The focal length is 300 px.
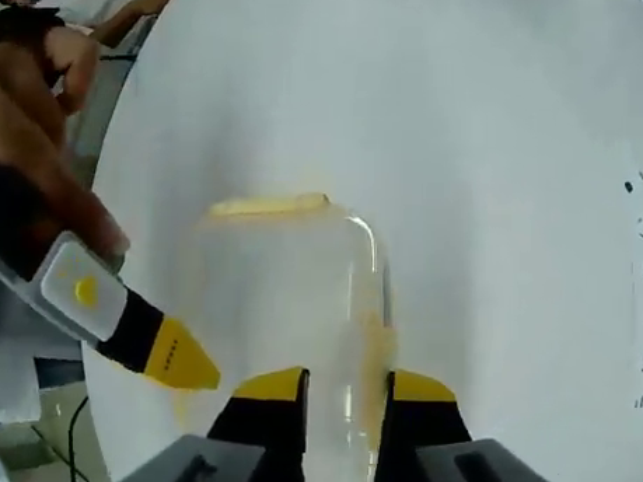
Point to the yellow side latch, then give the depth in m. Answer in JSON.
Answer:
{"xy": [374, 339], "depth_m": 0.193}

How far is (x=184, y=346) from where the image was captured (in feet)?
0.336

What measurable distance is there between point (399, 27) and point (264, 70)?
14.6cm

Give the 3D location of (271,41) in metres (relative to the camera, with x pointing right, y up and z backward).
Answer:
(-0.057, 0.214, -0.263)

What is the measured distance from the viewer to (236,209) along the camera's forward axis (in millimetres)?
231

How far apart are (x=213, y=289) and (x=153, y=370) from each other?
0.449ft

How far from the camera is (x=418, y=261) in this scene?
195 mm

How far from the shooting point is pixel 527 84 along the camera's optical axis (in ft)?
0.642

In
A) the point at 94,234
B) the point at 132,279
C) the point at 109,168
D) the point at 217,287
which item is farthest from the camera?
the point at 109,168

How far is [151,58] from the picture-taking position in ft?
1.024

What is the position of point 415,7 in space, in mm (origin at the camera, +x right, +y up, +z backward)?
(100, 254, -235)

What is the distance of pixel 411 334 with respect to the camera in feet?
0.617

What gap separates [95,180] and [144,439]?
0.307m

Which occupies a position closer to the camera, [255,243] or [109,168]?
[255,243]

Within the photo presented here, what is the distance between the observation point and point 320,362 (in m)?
0.198

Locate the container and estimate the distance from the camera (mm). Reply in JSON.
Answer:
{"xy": [292, 290], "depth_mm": 211}

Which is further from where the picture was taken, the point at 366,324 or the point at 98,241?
the point at 366,324

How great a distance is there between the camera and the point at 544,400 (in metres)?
0.154

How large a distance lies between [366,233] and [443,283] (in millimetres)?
65
